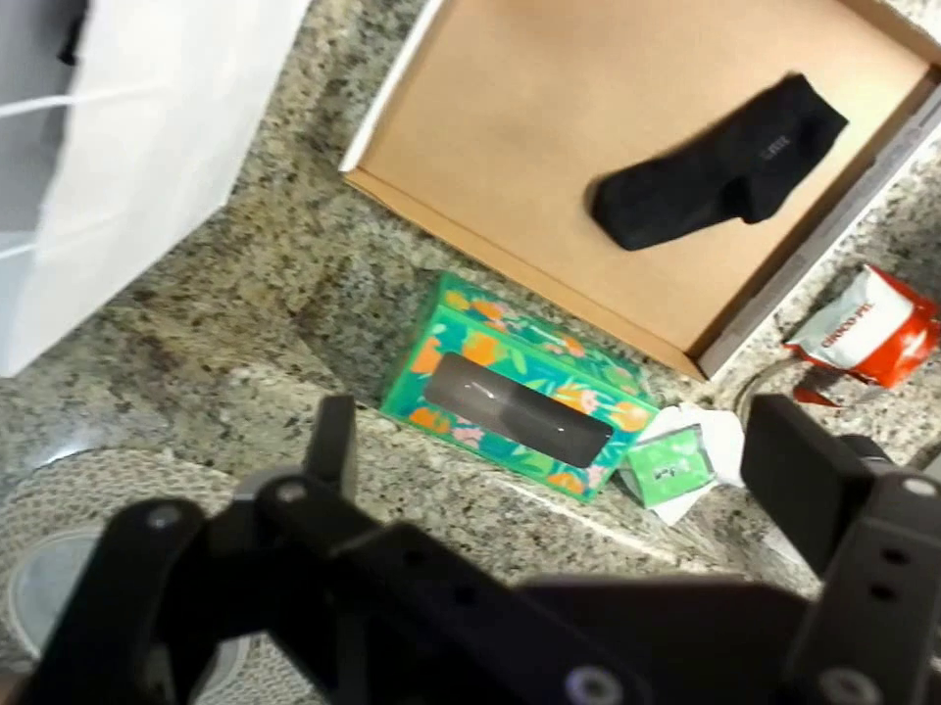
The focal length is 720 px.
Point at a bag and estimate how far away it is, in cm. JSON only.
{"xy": [173, 167], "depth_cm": 47.4}
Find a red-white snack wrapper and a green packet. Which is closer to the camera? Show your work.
Red-white snack wrapper: at (872, 329), depth ≈ 65.0 cm
Green packet: at (670, 465), depth ≈ 72.8 cm
Depths: 65.0 < 72.8
Closer: red-white snack wrapper
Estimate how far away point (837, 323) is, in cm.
67.0
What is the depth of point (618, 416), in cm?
65.5
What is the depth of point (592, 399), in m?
0.65
